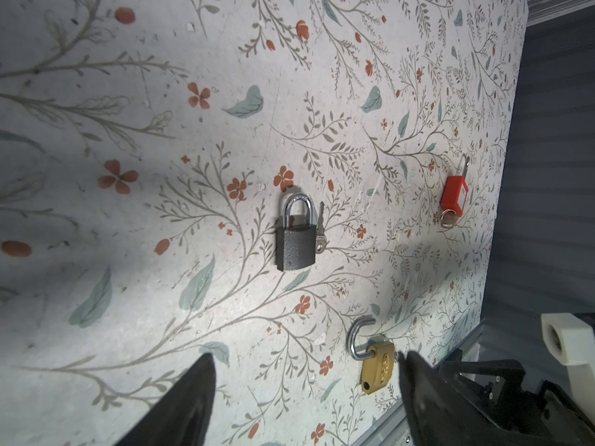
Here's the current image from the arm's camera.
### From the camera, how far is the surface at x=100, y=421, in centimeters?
Approximately 12.5 cm.

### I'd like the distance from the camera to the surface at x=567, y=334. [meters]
0.185 m.

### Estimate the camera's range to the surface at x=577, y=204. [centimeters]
Depth: 53.0 cm.

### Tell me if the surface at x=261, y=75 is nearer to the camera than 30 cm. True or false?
true

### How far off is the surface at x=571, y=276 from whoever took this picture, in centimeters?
It's 53.6 cm away.

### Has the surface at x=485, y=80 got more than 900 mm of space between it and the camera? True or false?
false

